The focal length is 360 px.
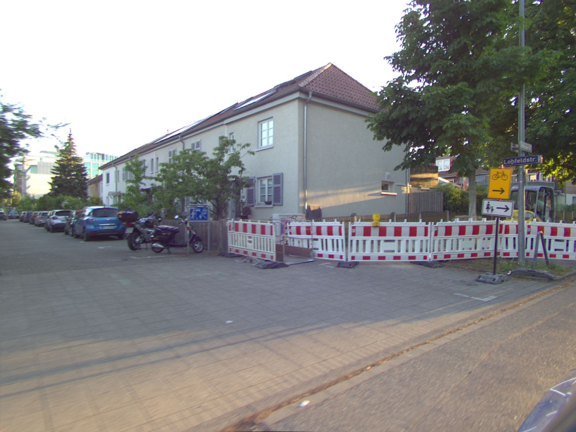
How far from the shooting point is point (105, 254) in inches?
438

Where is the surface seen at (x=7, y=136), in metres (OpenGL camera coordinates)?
(-6.07, 1.65, -7.48)

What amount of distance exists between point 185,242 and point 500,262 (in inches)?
348

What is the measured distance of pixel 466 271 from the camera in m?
8.44

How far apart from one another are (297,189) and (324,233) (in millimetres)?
5342

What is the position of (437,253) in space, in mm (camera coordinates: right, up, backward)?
(3861, -936, -9432)

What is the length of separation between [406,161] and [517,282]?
14.7 ft

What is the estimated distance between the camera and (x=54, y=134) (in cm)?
825

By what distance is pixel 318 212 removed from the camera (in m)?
15.4

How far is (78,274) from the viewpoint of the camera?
24.4 ft

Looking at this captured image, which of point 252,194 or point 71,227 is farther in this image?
point 71,227

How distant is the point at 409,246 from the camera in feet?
40.7

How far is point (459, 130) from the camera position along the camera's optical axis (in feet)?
25.9

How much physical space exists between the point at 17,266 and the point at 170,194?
720cm

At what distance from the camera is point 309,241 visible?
1264 cm

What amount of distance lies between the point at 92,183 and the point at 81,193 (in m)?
5.48

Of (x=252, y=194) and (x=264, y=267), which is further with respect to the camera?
(x=252, y=194)

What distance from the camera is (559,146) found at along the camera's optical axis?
1988 cm

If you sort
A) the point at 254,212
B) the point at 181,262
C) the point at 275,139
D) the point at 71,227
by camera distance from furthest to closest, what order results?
1. the point at 71,227
2. the point at 254,212
3. the point at 275,139
4. the point at 181,262

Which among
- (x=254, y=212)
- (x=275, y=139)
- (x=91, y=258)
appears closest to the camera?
(x=91, y=258)

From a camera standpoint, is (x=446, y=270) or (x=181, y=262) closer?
(x=446, y=270)

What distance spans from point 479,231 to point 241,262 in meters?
6.31

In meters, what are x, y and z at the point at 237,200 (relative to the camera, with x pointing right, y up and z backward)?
(-2.42, 0.70, -17.04)
